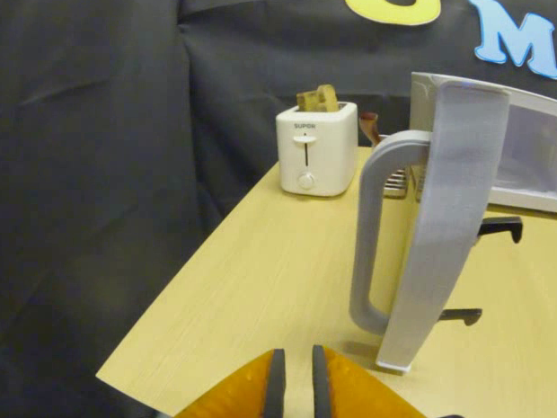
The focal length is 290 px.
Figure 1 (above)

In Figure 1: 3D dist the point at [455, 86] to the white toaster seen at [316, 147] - 405 mm
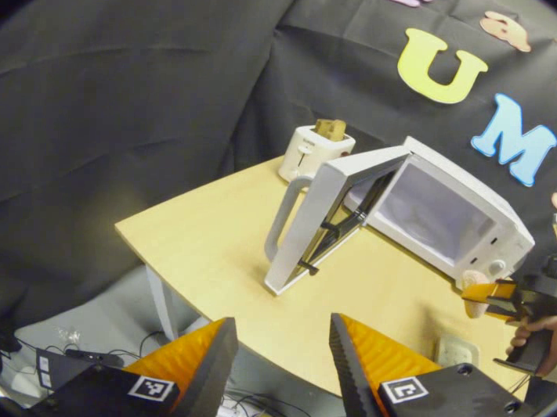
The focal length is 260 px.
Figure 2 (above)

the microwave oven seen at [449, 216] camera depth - 552 mm
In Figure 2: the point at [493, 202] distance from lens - 444 mm
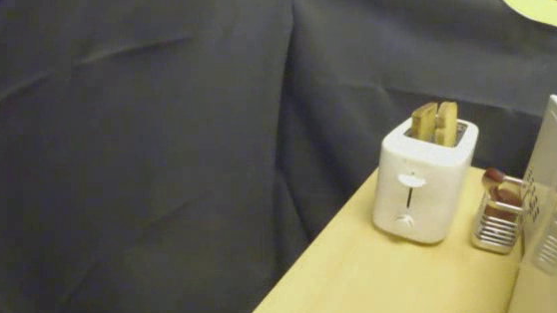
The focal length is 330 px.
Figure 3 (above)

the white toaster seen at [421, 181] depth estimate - 414 mm
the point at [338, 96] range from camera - 835 mm
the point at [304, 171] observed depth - 985 mm
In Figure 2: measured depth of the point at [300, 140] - 647 mm
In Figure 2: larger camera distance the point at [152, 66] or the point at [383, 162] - The point at [152, 66]
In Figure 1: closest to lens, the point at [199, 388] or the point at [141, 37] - The point at [199, 388]
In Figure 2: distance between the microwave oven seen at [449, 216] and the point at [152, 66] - 965 mm
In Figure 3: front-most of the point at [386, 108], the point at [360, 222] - The point at [360, 222]
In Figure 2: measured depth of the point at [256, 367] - 931 mm
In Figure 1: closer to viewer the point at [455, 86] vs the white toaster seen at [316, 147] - The point at [455, 86]
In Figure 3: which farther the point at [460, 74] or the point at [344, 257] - The point at [460, 74]
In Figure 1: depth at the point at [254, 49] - 756 mm
